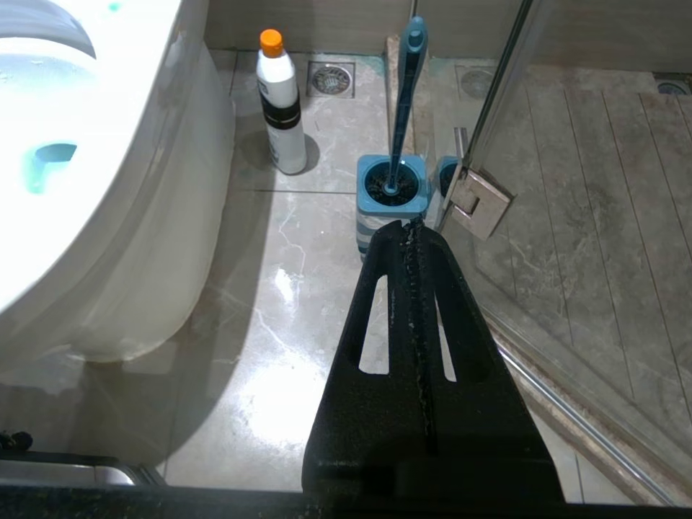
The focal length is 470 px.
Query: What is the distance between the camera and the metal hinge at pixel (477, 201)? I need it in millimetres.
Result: 483 millimetres
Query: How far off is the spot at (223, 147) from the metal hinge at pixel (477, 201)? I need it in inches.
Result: 20.2 inches
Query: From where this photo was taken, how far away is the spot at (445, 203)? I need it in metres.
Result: 0.534 metres
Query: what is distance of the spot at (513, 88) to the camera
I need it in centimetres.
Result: 36.2 centimetres
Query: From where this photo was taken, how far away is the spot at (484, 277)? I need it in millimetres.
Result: 584 millimetres
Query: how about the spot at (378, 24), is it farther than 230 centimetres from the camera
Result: nope
